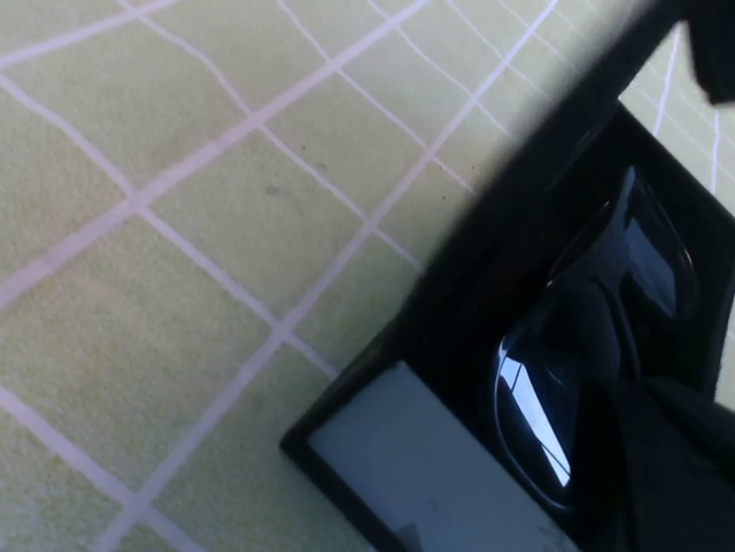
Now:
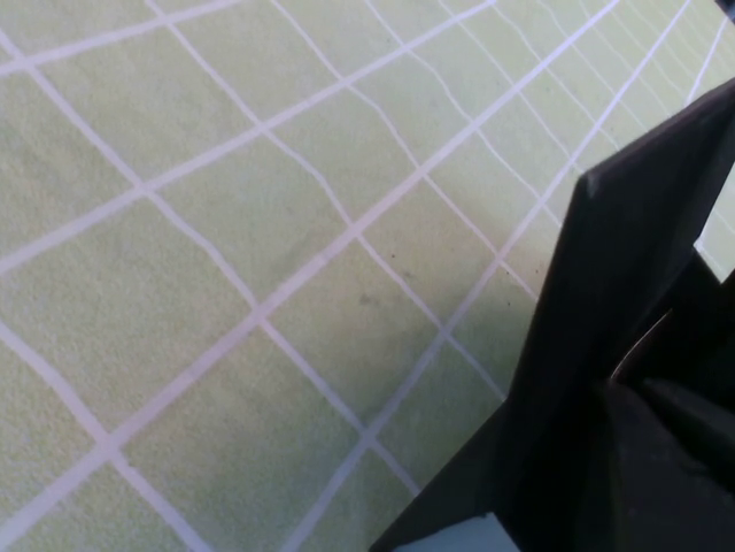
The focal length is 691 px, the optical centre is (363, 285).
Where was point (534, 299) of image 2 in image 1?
[472, 194]
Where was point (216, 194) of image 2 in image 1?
[77, 75]
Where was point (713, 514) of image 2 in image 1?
on the gripper
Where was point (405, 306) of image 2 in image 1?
[322, 197]
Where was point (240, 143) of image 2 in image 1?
[107, 25]
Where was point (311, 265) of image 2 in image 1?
[202, 152]
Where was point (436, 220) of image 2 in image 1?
[354, 113]
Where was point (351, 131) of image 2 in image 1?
[246, 20]
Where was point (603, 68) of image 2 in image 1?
out of view
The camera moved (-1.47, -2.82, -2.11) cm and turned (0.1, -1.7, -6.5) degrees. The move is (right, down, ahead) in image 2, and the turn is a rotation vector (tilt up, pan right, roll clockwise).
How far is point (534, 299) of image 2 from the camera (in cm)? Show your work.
Same point in image 1: (472, 194)
Lens distortion: small
Corrected for the turn = (472, 194) rotated by (-0.1, 1.7, 6.5) degrees = (503, 209)
Disparity in y = 209 - 299 = -90 px
Pixels from centre = 209 - 285 = -76 px
Depth = (focal length * move down - pixels from centre * move ahead) / disparity = (691 * (-2.82) - (-76) * (-2.11)) / (-90) = (-1948.62 - 160.36) / (-90) = -2108.98 / (-90) = 23.4 cm
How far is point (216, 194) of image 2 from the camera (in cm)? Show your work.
Same point in image 1: (77, 75)
Lens distortion: small
Corrected for the turn = (77, 75) rotated by (-0.1, 1.7, 6.5) degrees = (126, 49)
Disparity in y = 49 - 194 = -145 px
Pixels from centre = 49 - 285 = -236 px
Depth = (focal length * move down - pixels from centre * move ahead) / disparity = (691 * (-2.82) - (-236) * (-2.11)) / (-145) = (-1948.62 - 497.96) / (-145) = -2446.58 / (-145) = 16.9 cm
